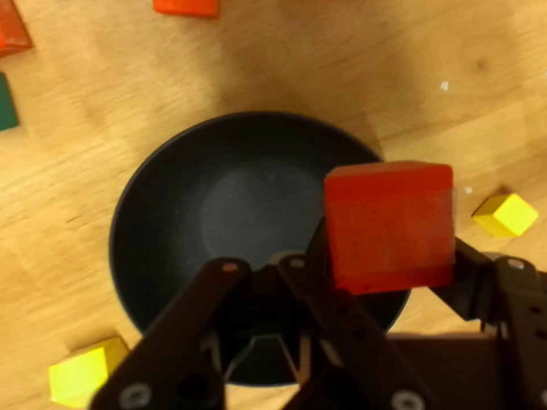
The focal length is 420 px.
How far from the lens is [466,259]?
0.126m

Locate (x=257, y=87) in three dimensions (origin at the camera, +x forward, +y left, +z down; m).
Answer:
(0.266, 0.010, -0.074)

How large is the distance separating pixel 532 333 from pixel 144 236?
20.9 cm

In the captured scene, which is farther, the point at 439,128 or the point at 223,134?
the point at 439,128

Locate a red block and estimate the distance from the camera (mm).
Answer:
(392, 228), 123 mm

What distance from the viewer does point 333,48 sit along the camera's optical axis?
25.8cm

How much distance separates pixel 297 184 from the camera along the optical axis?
11.12 inches

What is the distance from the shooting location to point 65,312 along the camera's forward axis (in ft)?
1.036

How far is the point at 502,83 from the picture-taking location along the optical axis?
10.46 inches

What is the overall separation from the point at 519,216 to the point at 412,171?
0.201 meters

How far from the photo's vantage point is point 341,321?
9.0cm

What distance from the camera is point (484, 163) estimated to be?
0.930ft

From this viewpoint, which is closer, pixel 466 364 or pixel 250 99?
pixel 466 364

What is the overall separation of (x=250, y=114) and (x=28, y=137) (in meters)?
0.157

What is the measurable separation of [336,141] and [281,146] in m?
0.044

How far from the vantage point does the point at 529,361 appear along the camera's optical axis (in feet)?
0.239

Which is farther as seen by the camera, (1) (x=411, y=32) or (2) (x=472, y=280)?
(1) (x=411, y=32)

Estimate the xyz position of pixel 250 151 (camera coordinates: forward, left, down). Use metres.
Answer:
(0.265, 0.014, -0.034)
